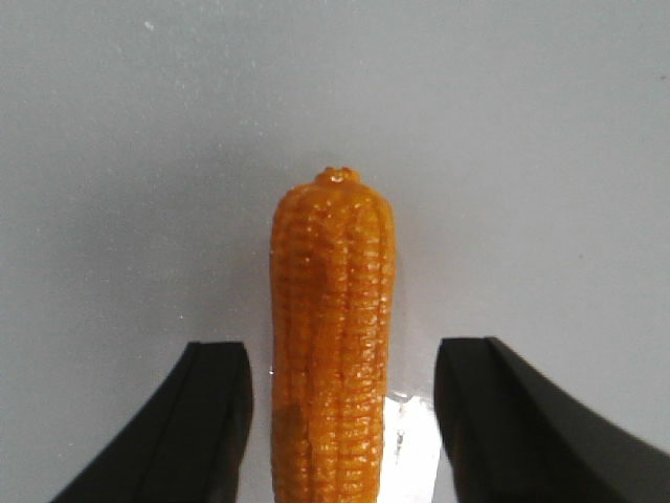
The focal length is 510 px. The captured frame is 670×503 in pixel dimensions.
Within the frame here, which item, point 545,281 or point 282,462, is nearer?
point 282,462

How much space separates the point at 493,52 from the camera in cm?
22.0

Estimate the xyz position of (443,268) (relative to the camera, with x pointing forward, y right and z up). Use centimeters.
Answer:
(21.4, 4.6, -1.2)

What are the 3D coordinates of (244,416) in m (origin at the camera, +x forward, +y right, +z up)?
(0.104, -0.017, -0.035)

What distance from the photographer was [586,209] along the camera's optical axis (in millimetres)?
218

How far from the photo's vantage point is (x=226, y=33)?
215 millimetres

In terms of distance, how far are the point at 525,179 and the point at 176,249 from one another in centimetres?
14.7

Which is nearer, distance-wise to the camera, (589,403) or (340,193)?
(340,193)

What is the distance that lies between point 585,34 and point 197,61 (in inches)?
6.48

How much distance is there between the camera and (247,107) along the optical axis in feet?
0.700

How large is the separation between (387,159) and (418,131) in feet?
0.058

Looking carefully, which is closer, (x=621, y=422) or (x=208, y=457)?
(x=208, y=457)

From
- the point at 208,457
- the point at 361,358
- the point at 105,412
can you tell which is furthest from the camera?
the point at 105,412

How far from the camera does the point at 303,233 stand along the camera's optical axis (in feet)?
0.555

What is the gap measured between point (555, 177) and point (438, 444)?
0.121 metres

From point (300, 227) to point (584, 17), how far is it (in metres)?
0.158

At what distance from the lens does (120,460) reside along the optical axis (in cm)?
7.8

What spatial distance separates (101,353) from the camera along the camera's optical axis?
8.10 inches

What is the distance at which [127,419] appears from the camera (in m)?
0.205

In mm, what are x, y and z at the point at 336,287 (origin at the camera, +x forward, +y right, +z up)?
(165, 2, -15)

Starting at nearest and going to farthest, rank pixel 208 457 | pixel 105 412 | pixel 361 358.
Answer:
pixel 208 457, pixel 361 358, pixel 105 412

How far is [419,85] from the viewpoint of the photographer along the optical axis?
21.7 cm
